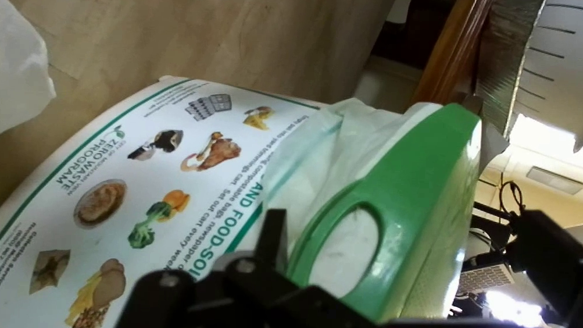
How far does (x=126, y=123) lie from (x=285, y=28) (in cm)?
21.6

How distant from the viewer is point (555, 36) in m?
0.480

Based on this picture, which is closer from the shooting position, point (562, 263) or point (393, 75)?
point (562, 263)

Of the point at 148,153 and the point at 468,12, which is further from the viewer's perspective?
the point at 468,12

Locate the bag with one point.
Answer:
[347,139]

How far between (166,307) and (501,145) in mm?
497

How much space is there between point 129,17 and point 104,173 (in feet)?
0.334

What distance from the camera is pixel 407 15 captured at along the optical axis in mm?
634

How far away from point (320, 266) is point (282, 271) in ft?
0.086

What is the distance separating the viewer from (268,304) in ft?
0.313

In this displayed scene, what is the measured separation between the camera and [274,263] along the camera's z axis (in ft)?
0.412

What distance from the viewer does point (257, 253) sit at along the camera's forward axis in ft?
0.411

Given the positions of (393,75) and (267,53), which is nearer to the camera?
(267,53)

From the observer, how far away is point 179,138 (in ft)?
0.821

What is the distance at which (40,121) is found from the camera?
0.823 ft

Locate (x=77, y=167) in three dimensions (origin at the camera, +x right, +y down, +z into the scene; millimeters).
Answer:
(-120, 2, 248)

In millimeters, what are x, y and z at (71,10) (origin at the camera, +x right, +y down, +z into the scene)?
(-119, -83, 243)

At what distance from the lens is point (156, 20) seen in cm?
29.3
